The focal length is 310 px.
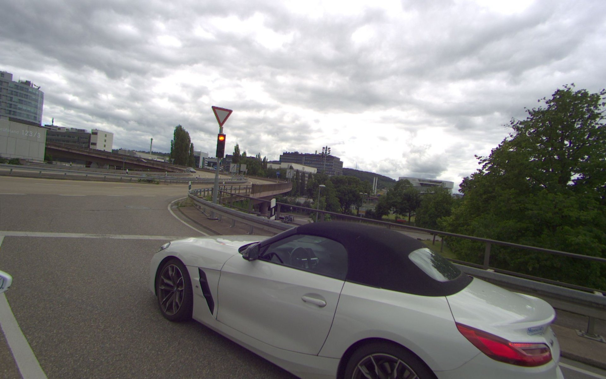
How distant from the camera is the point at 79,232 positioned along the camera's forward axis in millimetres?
7215

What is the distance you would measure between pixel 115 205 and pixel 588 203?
2008 cm

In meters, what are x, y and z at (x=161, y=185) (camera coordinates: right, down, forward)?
(-15.95, -1.31, 34.76)

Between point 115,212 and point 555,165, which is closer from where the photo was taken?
point 115,212

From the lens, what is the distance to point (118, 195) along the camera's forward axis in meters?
18.5

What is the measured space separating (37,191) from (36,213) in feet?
26.6

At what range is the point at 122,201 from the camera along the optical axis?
52.2 ft

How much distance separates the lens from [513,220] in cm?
1451

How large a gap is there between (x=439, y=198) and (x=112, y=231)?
52.9 m

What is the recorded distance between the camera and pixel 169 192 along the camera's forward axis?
26.9 meters

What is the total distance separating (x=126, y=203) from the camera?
49.7 feet

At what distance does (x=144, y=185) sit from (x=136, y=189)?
16.6 ft

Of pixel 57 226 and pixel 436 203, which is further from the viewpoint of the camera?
pixel 436 203

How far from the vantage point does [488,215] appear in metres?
19.7

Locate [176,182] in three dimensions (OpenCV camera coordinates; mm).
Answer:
(-17556, -2009, 42645)

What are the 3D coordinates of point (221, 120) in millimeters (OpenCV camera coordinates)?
(-3333, -2990, 12456)

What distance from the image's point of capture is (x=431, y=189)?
60.9m

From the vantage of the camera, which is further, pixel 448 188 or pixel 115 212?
pixel 448 188

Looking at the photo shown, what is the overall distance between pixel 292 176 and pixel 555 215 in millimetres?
50455

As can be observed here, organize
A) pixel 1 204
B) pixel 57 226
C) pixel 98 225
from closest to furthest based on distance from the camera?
pixel 57 226 → pixel 98 225 → pixel 1 204

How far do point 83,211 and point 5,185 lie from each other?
957 centimetres

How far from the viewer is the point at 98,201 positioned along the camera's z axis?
14.5 m

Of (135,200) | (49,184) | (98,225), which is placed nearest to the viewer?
(98,225)
